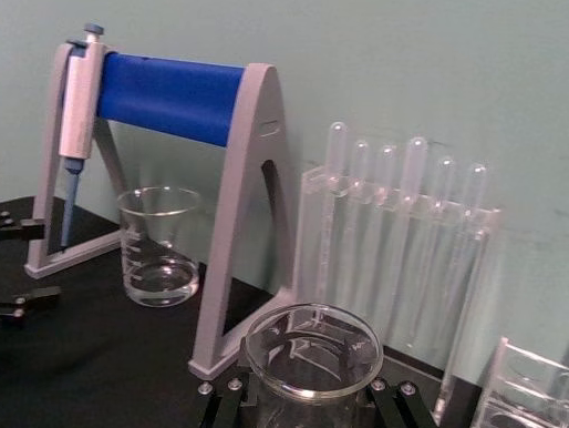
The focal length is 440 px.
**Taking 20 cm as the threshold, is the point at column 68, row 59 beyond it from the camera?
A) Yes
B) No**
A)

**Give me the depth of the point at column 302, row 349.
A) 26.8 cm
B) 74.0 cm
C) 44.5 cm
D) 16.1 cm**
D)

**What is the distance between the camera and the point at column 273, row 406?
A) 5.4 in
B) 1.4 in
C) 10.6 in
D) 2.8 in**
A)

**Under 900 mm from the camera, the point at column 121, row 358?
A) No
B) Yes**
B)

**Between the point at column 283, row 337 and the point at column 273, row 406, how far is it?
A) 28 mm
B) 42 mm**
A)

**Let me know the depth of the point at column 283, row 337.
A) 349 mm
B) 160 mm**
B)

